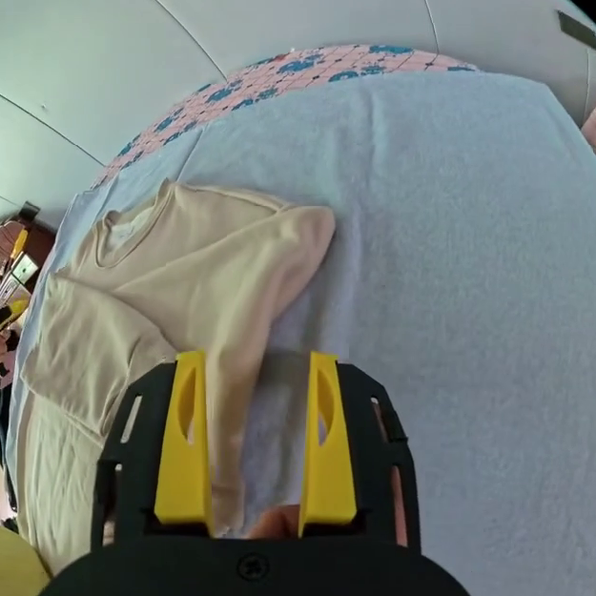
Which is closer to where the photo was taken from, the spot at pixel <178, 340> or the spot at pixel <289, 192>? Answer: The spot at pixel <178, 340> and the spot at pixel <289, 192> differ in depth, and the closer of them is the spot at pixel <178, 340>.
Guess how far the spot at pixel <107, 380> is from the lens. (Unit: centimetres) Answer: The spot at pixel <107, 380> appears at a camera distance of 23.5 cm.
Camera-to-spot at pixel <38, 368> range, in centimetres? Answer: The spot at pixel <38, 368> lies at roughly 31.7 cm from the camera.
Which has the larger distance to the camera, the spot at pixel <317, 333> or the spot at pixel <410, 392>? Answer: Of the spot at pixel <317, 333> and the spot at pixel <410, 392>, the more remote from the camera is the spot at pixel <317, 333>.
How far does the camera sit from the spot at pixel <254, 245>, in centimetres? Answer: In this image, the depth of the spot at pixel <254, 245> is roughly 19.9 cm.
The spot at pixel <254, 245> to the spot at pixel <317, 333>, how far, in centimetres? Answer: A straight line from the spot at pixel <254, 245> to the spot at pixel <317, 333> would be 8.0 cm long.
